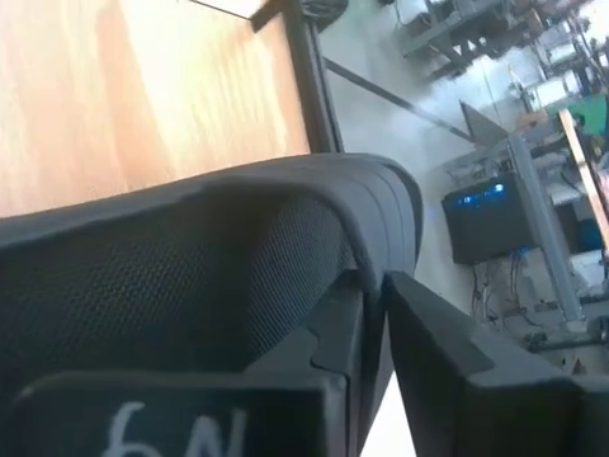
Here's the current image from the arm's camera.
Which lies at a shorter distance from the camera: the point at column 464, row 94 or the point at column 532, row 263? Answer: The point at column 532, row 263
How much distance lies between the point at column 244, row 86 and the point at column 442, row 59, point to point (meters)? Answer: 3.59 metres
In this picture, how far from the camera is the point at column 576, row 169 (meters)? Answer: 2.21 metres
Which one's nearer, the point at column 472, row 139 or the point at column 487, row 218? Answer: The point at column 487, row 218
Please estimate how far the point at column 472, row 139 lies from the point at column 464, row 94. Report lengths in meters. Answer: 0.48 metres
